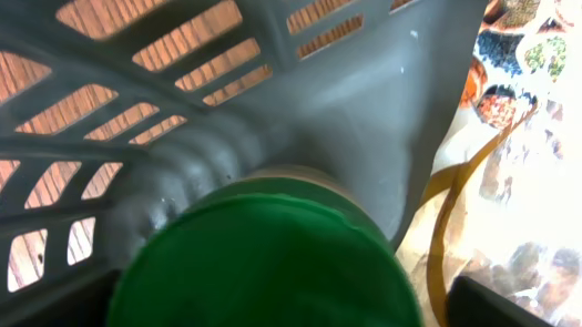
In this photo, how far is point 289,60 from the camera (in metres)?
0.128

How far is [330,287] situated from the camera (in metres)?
0.073

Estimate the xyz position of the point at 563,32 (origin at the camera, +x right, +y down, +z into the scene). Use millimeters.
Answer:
(77, -37, 100)

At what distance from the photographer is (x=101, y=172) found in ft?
0.433

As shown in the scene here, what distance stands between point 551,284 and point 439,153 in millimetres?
57

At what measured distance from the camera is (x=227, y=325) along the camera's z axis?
74mm

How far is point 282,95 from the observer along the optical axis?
147mm

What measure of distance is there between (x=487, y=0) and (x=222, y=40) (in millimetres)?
90

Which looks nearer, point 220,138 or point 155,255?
point 155,255

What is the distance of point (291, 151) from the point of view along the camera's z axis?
6.09 inches

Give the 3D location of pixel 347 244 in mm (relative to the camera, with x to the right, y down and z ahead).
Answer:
(12, 16, 73)

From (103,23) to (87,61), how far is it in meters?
0.141

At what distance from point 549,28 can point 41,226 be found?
0.167m

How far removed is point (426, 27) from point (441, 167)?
56 mm

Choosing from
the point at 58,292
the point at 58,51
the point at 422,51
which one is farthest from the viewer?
the point at 422,51

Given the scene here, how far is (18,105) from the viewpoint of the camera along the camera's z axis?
75 millimetres

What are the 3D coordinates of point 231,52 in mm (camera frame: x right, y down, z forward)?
(-17, -31, 101)

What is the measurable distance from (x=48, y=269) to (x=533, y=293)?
6.53 inches

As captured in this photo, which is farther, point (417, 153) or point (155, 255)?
point (417, 153)

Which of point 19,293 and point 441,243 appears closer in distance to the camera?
point 19,293

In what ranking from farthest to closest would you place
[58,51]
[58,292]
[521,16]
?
[58,292] → [521,16] → [58,51]

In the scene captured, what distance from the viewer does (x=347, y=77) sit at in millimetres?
148

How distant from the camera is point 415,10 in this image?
0.136 m
